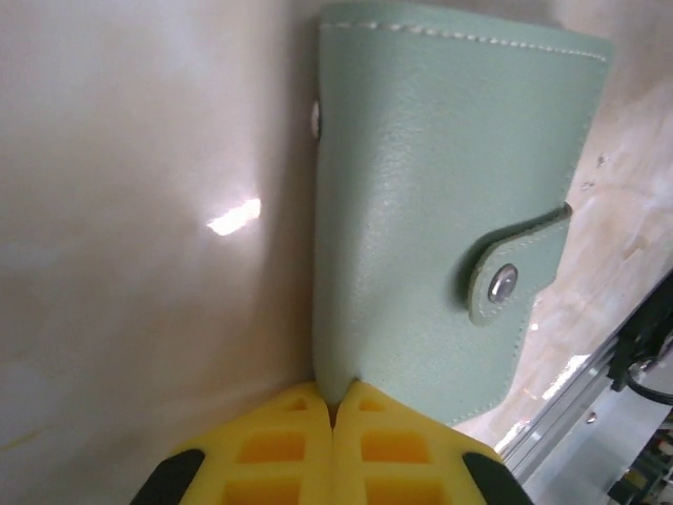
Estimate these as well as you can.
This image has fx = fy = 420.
Question: What's the camera depth reading for the card holder near (x=442, y=210)? No need to be exact.
Answer: 76mm.

Question: Range to the spot at pixel (x=180, y=380)? No need to be exact.
Answer: 74mm.

Question: How far into the scene is the spot at pixel (x=424, y=438), counting from the camera? No need to be exact.
Answer: 68mm.

Question: which of the spot at pixel (x=582, y=251) and the spot at pixel (x=558, y=399) does the camera see from farther away
Answer: The spot at pixel (x=558, y=399).

Question: Estimate the distance between the camera and the spot at pixel (x=411, y=358). No need to be exact.
Answer: 91mm.

Question: The spot at pixel (x=247, y=196) is how far from the camera? No need to be exact.
Answer: 67mm.

Question: How far back from the lens is the spot at pixel (x=591, y=301)? No need to be exact.
Answer: 207mm.

